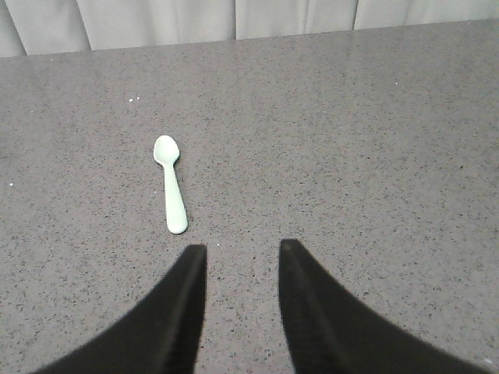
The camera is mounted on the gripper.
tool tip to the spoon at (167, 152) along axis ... 368 mm
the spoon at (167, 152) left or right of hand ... left
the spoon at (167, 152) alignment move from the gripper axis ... 89 mm left; 89 mm down
